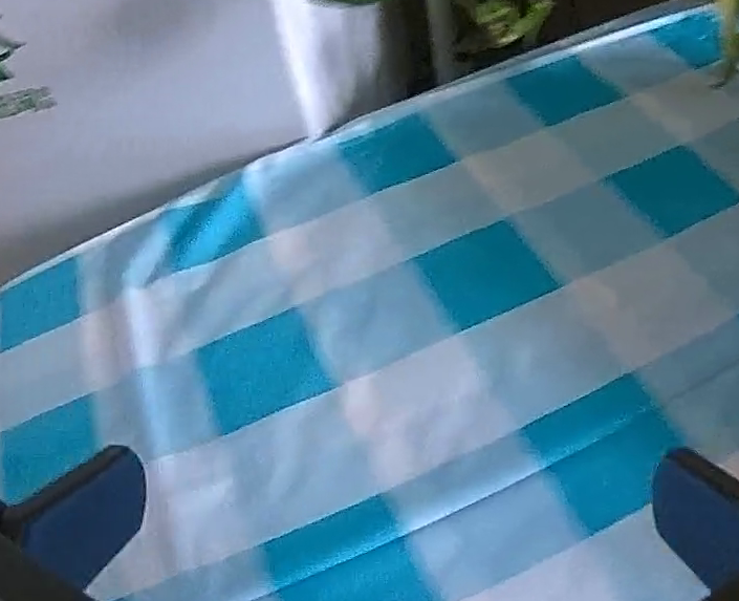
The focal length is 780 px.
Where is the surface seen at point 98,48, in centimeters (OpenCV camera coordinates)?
(-15.5, -14.1, 40.9)

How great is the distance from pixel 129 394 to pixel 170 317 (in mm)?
48

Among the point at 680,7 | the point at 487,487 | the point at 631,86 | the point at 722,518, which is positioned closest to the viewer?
the point at 722,518

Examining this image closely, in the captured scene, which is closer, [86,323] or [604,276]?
[604,276]

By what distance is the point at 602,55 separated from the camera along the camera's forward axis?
47.2cm

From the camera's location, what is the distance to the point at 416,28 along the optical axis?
0.691 metres

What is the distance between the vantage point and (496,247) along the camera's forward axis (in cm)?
37.7

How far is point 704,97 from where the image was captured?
42.6cm

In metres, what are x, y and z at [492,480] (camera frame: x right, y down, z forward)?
(0.047, 0.070, 0.295)

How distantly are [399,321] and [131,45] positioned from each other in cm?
21.7

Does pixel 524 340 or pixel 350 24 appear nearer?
pixel 524 340

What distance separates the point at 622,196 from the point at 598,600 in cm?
21.0

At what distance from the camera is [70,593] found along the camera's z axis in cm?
7.5

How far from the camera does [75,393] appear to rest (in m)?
0.367

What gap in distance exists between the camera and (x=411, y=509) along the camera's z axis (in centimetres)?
29.4

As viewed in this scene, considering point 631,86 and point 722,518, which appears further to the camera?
point 631,86

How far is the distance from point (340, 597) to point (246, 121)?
28.2 centimetres

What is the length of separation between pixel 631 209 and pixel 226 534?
24.7 centimetres

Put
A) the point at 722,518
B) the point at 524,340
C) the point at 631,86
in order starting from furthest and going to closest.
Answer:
1. the point at 631,86
2. the point at 524,340
3. the point at 722,518

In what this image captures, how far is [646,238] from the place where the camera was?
1.185 feet

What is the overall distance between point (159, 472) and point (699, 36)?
0.425 meters

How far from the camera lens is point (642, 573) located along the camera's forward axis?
0.261 meters

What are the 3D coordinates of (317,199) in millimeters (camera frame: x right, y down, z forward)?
(-29, -55, 427)
